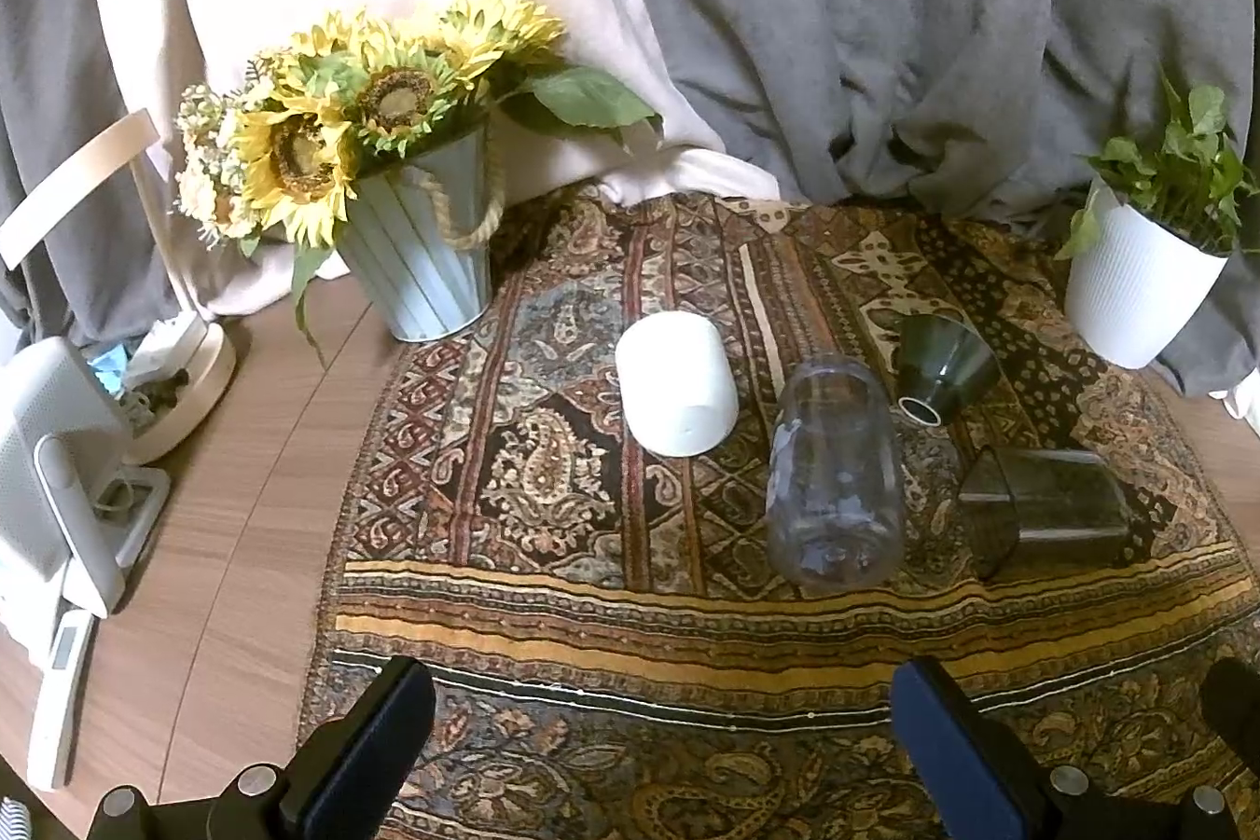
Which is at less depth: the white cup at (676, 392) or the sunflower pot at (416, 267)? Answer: The white cup
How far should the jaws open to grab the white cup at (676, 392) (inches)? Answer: 2.5in
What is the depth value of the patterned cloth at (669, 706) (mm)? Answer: 260mm
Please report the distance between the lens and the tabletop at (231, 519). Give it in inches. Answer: 13.4in
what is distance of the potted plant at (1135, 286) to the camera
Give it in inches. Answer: 12.9in
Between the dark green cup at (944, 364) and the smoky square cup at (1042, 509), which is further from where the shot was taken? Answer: The dark green cup
